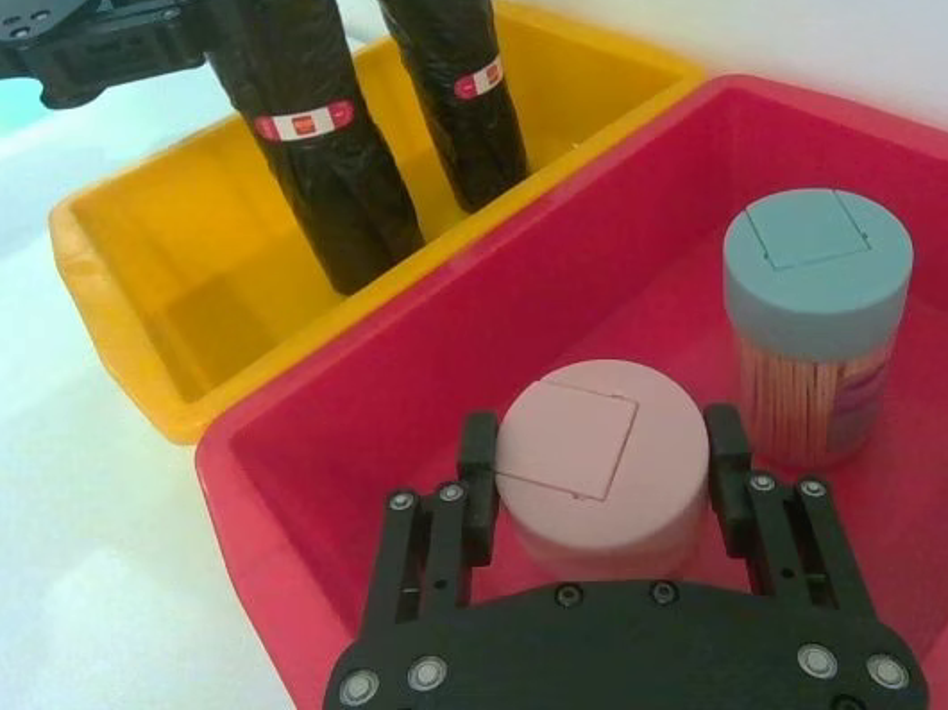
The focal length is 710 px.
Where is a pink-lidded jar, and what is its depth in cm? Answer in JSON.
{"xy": [589, 517], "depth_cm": 15.3}
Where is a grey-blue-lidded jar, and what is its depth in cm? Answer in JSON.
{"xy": [814, 301], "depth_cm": 17.4}
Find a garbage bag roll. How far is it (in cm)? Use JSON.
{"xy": [292, 67], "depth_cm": 24.1}
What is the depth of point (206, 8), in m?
0.222
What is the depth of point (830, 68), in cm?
26.0
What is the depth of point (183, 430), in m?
0.196
